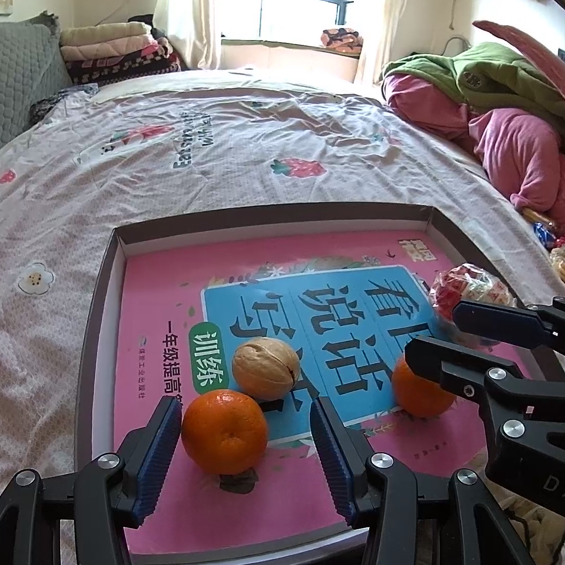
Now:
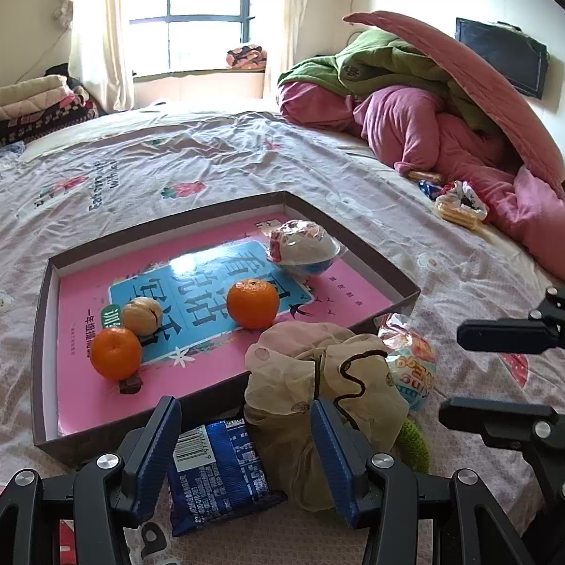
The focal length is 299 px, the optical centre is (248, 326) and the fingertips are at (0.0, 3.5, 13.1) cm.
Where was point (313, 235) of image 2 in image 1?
[505, 303]
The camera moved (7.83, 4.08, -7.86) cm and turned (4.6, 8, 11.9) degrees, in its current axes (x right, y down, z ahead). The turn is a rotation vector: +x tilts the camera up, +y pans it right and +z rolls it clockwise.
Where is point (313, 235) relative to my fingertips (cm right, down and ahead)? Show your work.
Match in image 1: (505, 303)
Lens distortion: too large to triangulate
Depth by eye: about 23.3 cm
Right of the camera: about 5.3 cm
Down from the camera: about -7.4 cm
Offset = (right, down, depth) - fingertips = (5.3, -7.4, 23.3) - (0.0, 3.5, 13.1) = (5.3, -10.9, 10.2) cm
Between the fingers? no
